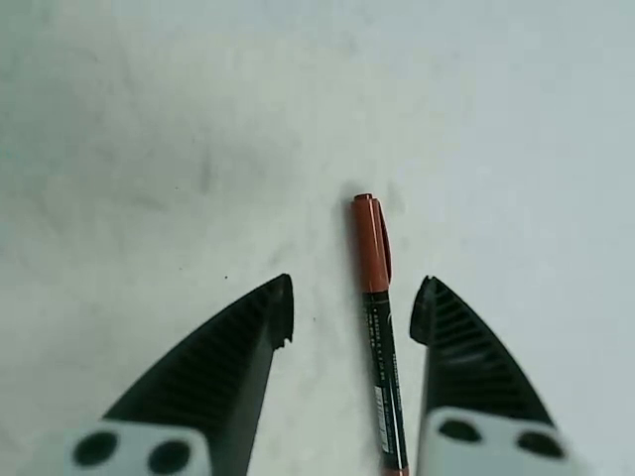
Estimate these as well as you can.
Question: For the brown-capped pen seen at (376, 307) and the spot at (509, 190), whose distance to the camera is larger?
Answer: the spot at (509, 190)

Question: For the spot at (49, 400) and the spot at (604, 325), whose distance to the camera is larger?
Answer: the spot at (604, 325)

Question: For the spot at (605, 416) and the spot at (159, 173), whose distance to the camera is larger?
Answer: the spot at (605, 416)

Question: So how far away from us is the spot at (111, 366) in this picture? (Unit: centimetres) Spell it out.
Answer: seventeen centimetres

